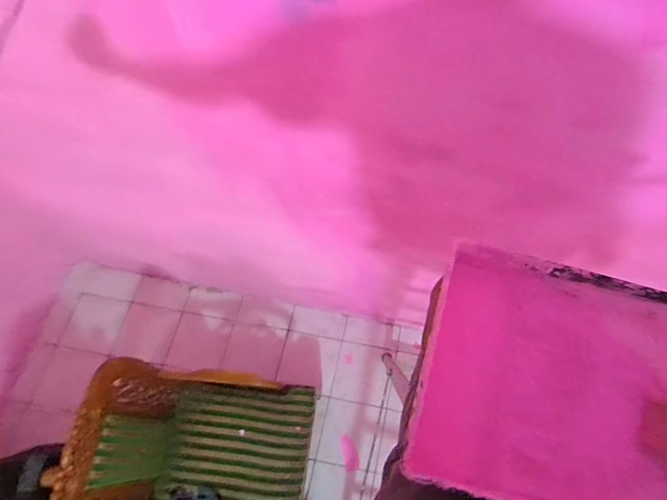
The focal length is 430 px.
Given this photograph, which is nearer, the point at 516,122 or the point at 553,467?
the point at 553,467

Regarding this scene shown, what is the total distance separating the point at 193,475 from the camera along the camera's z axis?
5.835 feet

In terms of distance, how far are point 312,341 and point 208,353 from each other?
58.6 centimetres

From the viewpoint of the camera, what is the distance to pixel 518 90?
870mm

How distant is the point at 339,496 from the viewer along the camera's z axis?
2159 millimetres

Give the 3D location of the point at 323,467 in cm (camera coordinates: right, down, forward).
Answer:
(-3.7, 110.8, 221.2)

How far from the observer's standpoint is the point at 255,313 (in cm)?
248.7

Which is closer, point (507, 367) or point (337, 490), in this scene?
point (507, 367)

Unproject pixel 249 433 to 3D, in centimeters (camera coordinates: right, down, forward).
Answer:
(-33.7, 77.8, 188.2)

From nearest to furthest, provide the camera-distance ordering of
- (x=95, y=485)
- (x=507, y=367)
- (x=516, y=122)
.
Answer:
(x=507, y=367)
(x=516, y=122)
(x=95, y=485)

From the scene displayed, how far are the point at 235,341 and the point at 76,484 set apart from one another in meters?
1.066

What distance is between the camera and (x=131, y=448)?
1706 mm

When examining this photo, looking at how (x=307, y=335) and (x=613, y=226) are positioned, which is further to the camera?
(x=307, y=335)

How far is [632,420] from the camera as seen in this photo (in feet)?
1.495

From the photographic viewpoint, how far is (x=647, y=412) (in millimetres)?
455

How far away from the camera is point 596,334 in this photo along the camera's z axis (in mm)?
505

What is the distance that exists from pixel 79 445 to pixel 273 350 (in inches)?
40.77

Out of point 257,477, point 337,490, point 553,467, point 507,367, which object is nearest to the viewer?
point 553,467

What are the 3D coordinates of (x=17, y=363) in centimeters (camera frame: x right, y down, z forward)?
(-153.4, 56.8, 235.7)

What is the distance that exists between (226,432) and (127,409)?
1.266 feet

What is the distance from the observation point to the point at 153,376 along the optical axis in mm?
1796

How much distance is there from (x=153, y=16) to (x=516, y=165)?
832mm

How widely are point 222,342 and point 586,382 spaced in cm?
223.4
